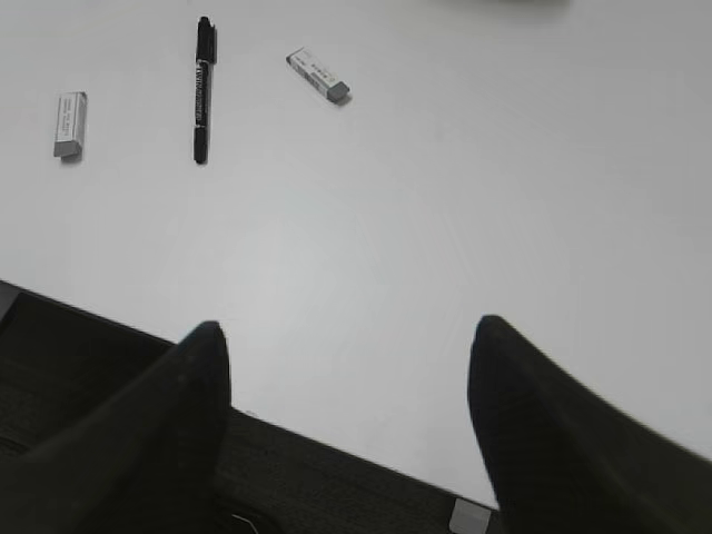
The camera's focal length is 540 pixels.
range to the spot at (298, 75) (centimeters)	43.2
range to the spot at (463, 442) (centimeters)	31.0
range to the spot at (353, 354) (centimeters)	33.3
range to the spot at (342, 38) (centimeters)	44.9
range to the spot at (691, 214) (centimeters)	37.6
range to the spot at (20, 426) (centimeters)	96.0
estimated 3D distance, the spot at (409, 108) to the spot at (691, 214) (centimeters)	21.0
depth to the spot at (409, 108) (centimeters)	41.7
